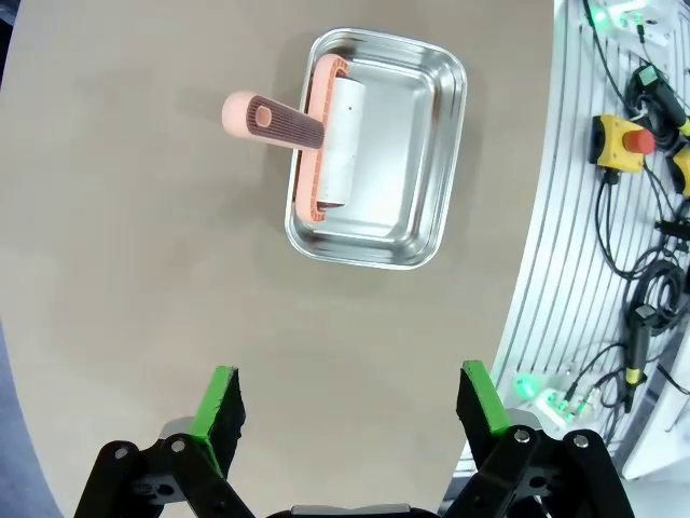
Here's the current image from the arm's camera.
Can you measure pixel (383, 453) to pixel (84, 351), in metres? ~0.366 m
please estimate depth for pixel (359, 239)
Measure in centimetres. ~35.5 cm
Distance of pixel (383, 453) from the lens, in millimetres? ~433 mm
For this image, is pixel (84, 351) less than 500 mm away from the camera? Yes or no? Yes
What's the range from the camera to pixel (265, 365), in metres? ~0.387 m
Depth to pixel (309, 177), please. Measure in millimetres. ~285 mm
